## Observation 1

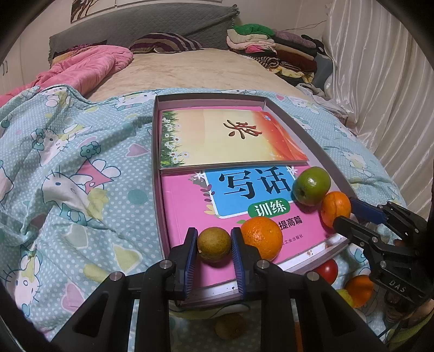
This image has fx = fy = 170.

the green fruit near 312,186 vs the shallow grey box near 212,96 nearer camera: green fruit
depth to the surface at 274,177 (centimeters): 20
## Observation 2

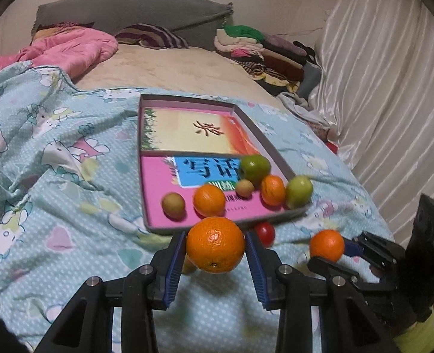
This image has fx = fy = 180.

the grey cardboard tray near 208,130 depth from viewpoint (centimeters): 33
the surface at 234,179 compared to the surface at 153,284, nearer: surface at 153,284
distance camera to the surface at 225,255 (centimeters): 10
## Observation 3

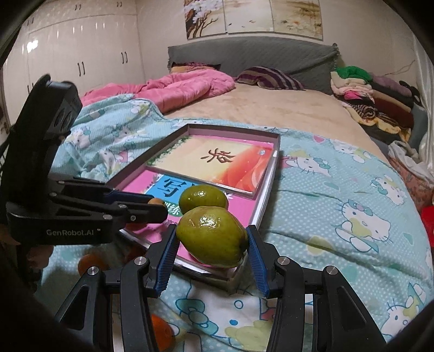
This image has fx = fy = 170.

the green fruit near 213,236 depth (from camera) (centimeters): 9
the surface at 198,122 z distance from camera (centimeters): 47
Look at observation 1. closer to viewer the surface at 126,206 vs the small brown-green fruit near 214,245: small brown-green fruit near 214,245
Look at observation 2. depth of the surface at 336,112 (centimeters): 140
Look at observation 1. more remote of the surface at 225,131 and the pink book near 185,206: surface at 225,131
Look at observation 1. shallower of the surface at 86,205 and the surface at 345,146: surface at 86,205
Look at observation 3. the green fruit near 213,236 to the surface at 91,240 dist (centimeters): 8
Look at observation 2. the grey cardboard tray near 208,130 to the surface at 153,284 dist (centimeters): 29
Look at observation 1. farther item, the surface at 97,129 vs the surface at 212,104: surface at 212,104
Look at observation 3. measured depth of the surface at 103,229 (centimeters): 8
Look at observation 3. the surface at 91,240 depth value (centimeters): 8
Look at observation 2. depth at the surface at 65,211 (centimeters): 13
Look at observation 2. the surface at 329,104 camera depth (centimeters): 146
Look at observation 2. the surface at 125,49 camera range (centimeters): 90
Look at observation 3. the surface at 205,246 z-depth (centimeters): 9
